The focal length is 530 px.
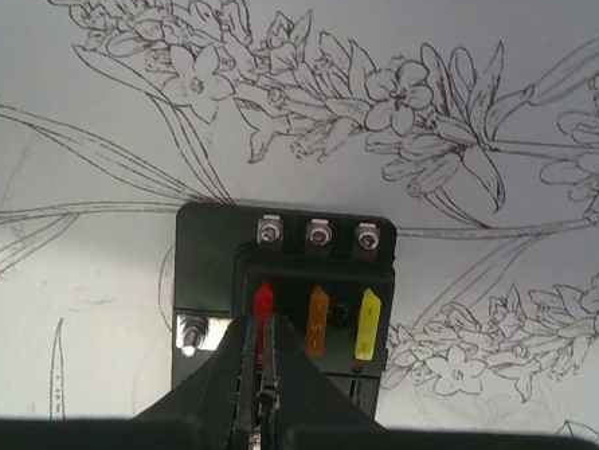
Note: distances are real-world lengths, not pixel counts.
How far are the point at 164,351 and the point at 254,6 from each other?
0.381ft

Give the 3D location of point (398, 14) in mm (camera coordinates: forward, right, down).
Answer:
(163, 29, -62)

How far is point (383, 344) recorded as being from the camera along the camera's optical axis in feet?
0.535

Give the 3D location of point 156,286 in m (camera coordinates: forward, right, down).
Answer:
(0.176, -0.049, 0.021)

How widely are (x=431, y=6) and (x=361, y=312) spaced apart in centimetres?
9.3

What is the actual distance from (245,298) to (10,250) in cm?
8.3

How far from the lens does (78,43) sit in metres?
0.160

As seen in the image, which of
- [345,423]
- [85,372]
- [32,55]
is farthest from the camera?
[85,372]

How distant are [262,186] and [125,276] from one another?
5.6cm

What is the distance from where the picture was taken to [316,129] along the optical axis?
0.551 feet

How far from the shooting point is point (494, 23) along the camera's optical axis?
0.164 metres

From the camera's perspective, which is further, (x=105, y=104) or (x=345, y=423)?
(x=105, y=104)

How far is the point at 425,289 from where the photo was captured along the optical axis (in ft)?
0.591

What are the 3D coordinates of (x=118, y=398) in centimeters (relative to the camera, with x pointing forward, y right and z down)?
(18.4, -6.6, 6.3)

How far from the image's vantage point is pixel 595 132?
172 mm

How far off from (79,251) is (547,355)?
166 millimetres

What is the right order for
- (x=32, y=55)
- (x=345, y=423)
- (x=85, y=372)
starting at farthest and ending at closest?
(x=85, y=372)
(x=32, y=55)
(x=345, y=423)

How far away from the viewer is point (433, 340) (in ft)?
0.605

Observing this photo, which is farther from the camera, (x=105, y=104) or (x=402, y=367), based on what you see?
(x=402, y=367)

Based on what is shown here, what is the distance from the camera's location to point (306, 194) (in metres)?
0.172

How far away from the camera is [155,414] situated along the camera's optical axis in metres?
0.074

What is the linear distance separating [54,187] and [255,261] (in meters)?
0.071

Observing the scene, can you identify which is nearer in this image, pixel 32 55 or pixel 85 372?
pixel 32 55
